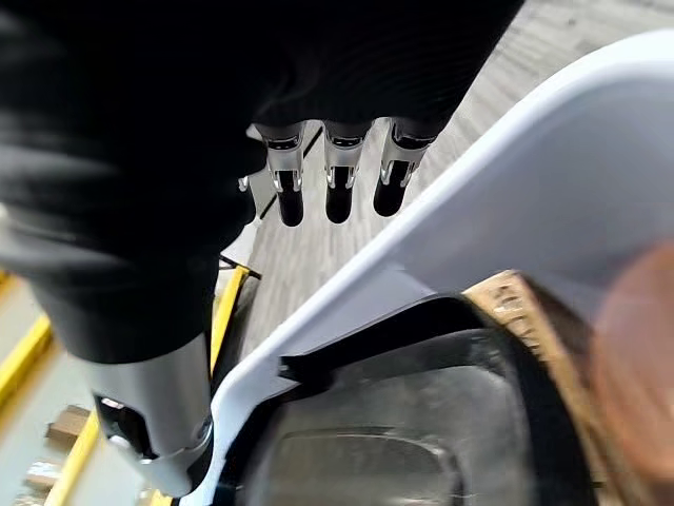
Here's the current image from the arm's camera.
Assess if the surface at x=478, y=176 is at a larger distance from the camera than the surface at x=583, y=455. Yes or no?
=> yes
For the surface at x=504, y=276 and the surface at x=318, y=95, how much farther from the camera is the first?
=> 10.1 cm
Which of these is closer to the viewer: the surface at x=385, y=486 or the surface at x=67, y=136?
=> the surface at x=67, y=136
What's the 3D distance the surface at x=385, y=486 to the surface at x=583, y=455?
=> 8.4 cm
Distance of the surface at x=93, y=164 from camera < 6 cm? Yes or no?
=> yes
